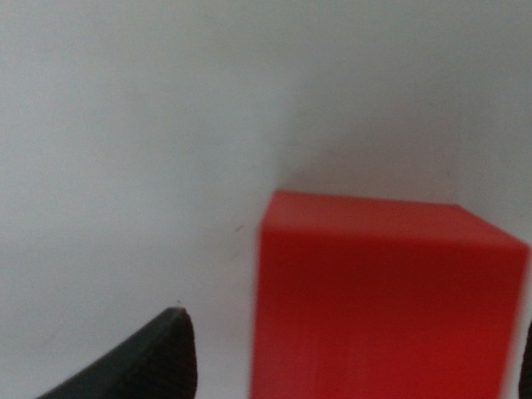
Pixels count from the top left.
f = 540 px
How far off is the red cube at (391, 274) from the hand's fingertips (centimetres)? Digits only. 2.0
